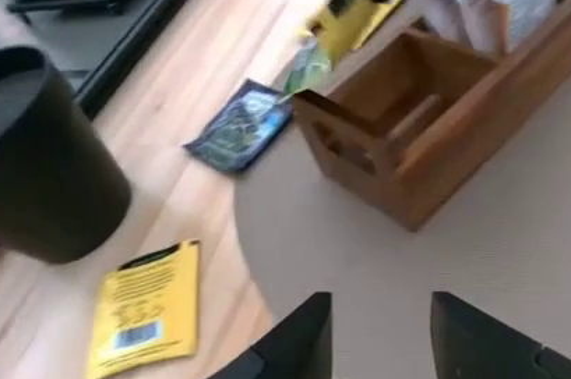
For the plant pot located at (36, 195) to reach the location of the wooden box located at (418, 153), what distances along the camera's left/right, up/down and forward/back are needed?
20.5 centimeters to the right, 1.4 centimeters up, 4.7 centimeters back
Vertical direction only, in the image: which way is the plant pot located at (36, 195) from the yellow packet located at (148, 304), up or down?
up
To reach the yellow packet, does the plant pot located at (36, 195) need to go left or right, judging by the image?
right
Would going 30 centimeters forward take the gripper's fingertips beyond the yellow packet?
yes
